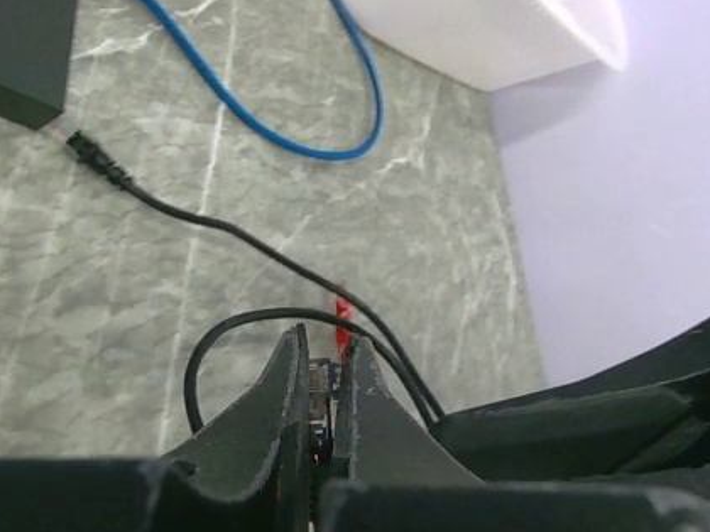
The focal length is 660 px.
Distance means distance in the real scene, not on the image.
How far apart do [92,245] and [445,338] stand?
1.038ft

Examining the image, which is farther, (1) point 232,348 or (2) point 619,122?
(2) point 619,122

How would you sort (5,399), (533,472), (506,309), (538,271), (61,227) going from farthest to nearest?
1. (538,271)
2. (506,309)
3. (61,227)
4. (5,399)
5. (533,472)

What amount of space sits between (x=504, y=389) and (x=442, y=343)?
11.2 centimetres

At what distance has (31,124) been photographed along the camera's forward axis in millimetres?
293

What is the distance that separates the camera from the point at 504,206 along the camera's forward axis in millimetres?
705

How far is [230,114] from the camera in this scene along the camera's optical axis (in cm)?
40.1

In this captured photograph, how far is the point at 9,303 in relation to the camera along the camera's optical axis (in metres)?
0.273

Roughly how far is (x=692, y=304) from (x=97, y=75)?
0.573 metres

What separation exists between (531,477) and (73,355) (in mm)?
207

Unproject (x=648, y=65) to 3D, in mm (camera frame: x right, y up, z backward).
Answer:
(298, 204, -666)

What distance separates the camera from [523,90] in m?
0.746

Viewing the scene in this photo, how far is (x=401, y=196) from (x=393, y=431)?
1.503 feet

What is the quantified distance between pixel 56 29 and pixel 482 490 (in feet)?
1.026

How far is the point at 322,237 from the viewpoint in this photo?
44.7 centimetres

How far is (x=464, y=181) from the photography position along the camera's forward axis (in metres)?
0.638

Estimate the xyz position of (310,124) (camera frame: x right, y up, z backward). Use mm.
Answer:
(-31, 99, -463)

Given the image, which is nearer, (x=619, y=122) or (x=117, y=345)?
(x=117, y=345)

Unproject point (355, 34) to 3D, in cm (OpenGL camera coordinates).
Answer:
(0.1, 18.3, -52.4)

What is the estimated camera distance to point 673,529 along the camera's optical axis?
31 millimetres

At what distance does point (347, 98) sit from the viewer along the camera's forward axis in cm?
50.8

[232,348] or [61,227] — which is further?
[232,348]

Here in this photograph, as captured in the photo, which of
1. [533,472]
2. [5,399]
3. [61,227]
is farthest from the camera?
[61,227]
